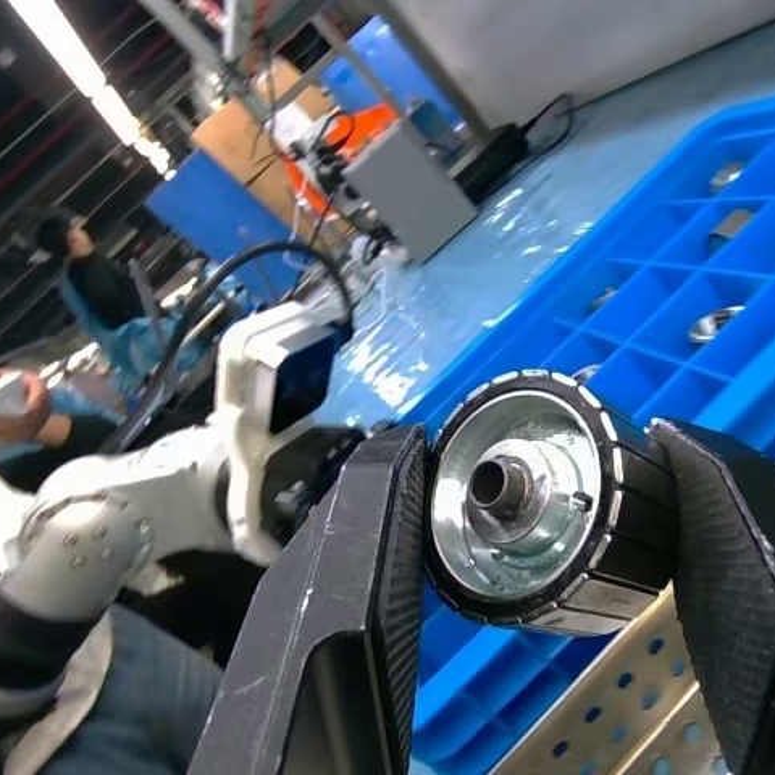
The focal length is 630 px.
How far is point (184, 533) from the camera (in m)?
0.303
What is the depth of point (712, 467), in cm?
8.0
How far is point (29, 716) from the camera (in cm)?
30.6
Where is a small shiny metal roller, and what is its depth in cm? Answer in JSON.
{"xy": [707, 326], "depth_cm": 28.7}
